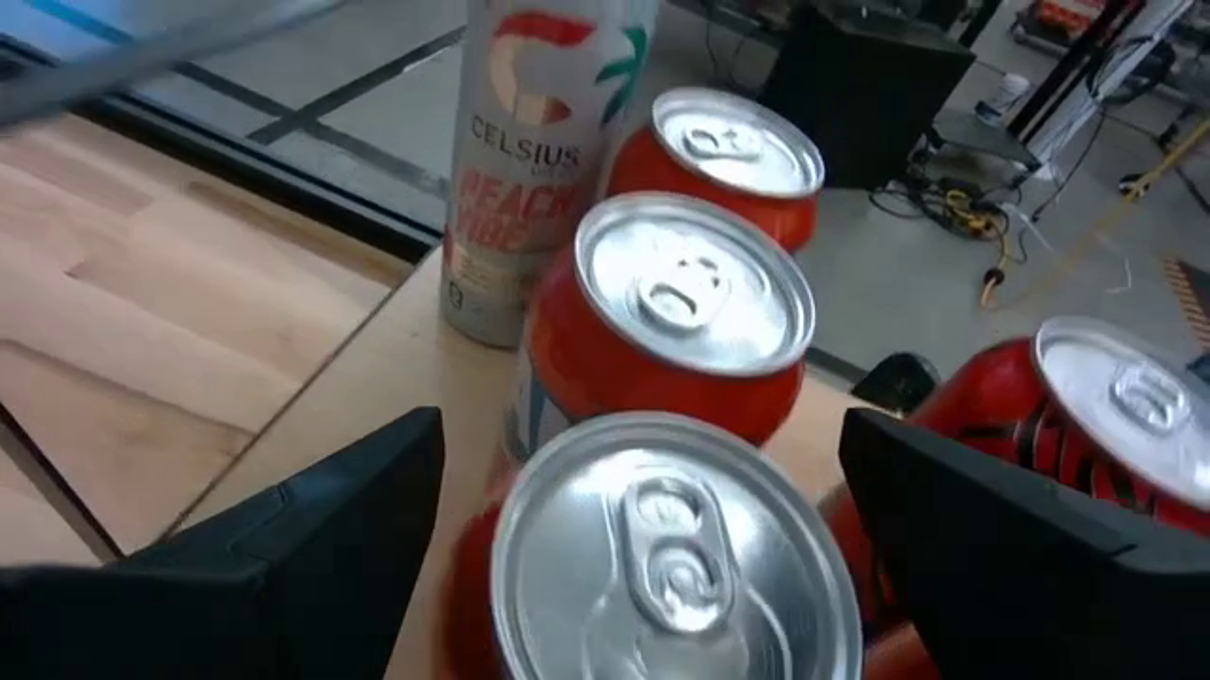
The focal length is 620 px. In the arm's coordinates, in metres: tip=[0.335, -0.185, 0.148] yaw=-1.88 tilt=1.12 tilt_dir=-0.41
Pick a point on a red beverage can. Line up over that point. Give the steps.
Red beverage can: at (670, 327)
Where the gripper would land: (661, 439)
Offset right in the image ≈ 0.002 m
Offset up in the image ≈ 0.024 m
Image right, in the arm's axes = (cos(yaw), sin(yaw)) = (cos(-1.88), sin(-1.88)) = (-0.304, -0.953)
Image up, in the arm's axes = (-sin(yaw), cos(yaw)) = (0.953, -0.304)
Move = offset right × image right + offset up × image up = 0.002 × (-0.304, -0.953) + 0.024 × (0.953, -0.304) = (0.022, -0.009) m
New position = tip + move = (0.335, -0.185) + (0.022, -0.009) = (0.357, -0.194) m
Distance to move = √(0.022² + (-0.009)²) = 0.024 m
Lined up to begin with (within 0.02 m)? 0.024 ≥ 0.02, so no
